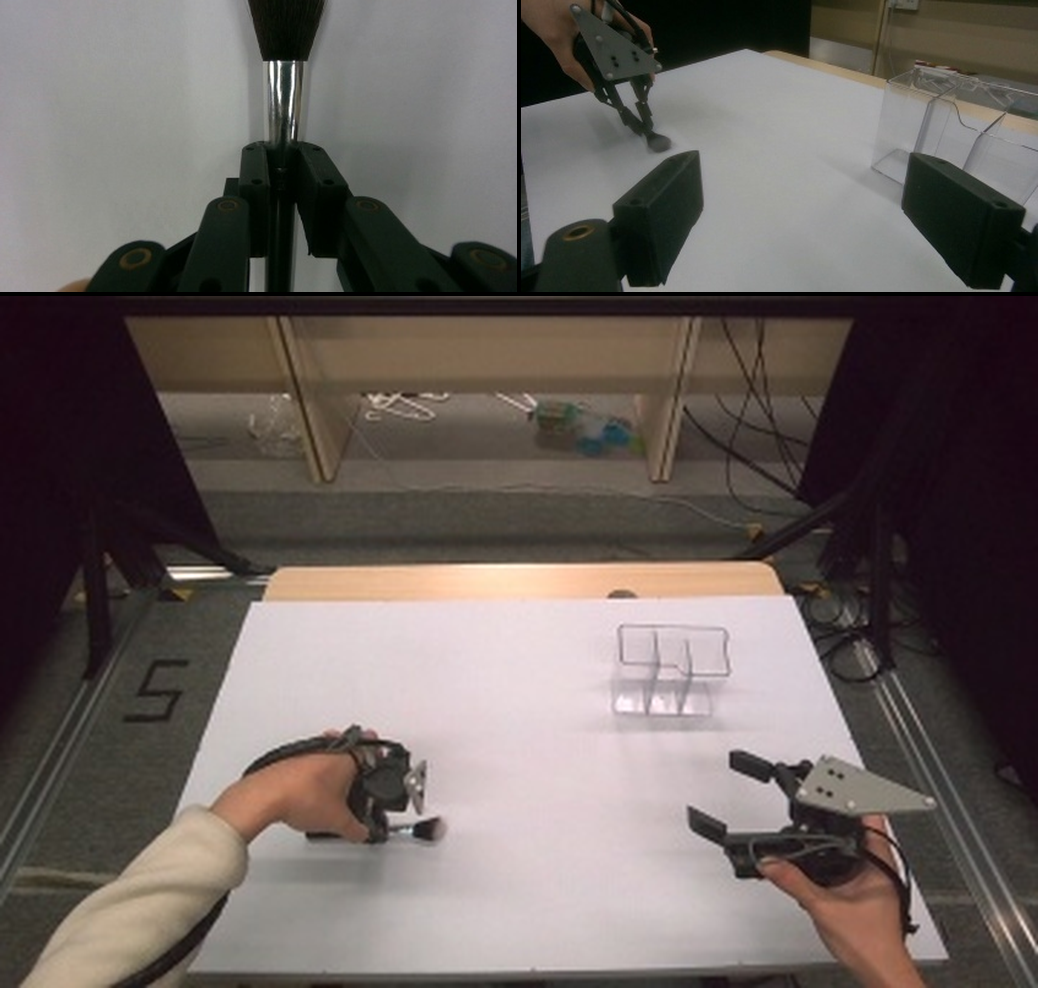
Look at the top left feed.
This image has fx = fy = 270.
(1) Where along the depth axis is the silver ferrule located at (281,98), counting from the camera in cm?
Solution: 8.4 cm.
(2) what depth is the spot at pixel (433,15) at
(Unit: cm)
Solution: 9.5 cm.
(3) what is distance between the spot at pixel (198,220) and the silver ferrule located at (281,98)
(Unit: cm)
Solution: 6.9 cm.
(4) Estimate depth: the spot at pixel (13,124). (Unit: cm)
Solution: 11.0 cm.
(5) What's the camera's distance to the spot at pixel (130,68) in cm?
Solution: 10.2 cm.
(6) What's the range from the camera to the spot at pixel (107,59) in cm?
Solution: 10.2 cm.
